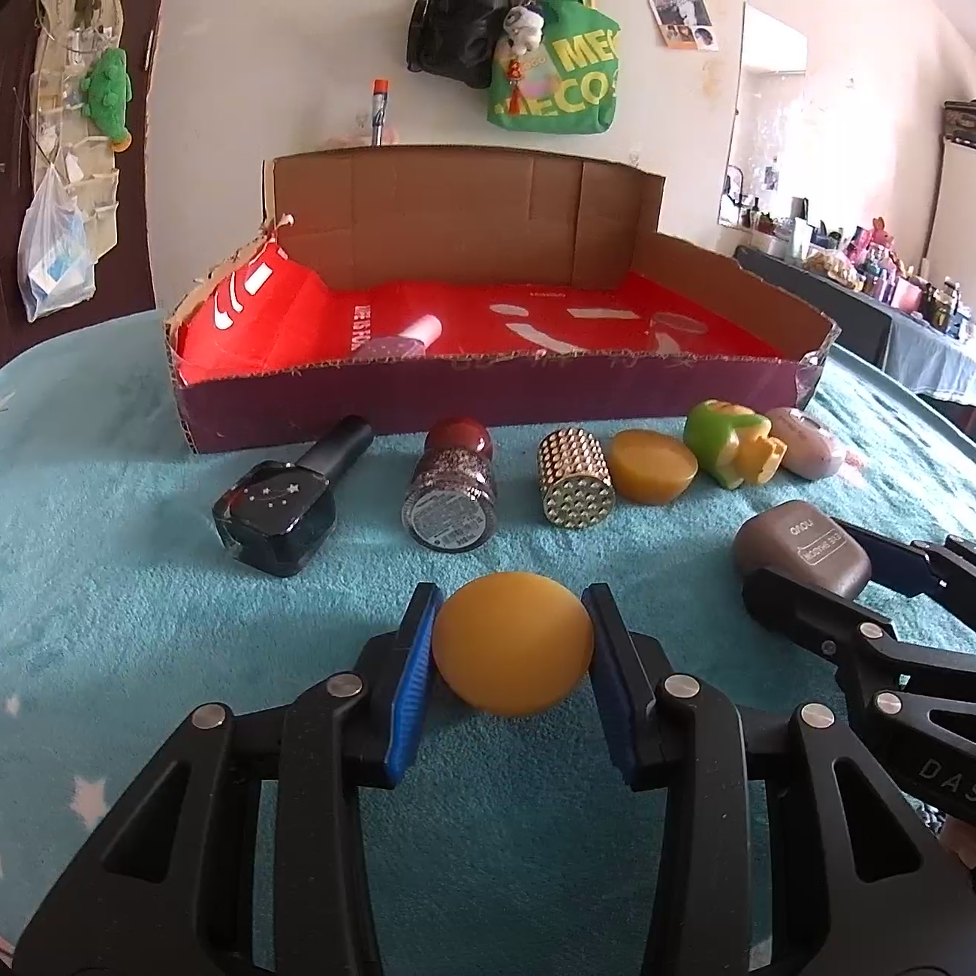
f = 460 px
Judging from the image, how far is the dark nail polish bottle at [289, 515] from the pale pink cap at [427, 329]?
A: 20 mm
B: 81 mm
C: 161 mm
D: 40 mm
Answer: C
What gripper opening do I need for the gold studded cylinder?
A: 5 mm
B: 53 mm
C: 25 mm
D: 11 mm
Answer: C
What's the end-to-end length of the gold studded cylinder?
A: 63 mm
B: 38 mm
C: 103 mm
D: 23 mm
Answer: B
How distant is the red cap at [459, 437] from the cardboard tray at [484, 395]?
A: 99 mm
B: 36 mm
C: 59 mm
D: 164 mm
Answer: B
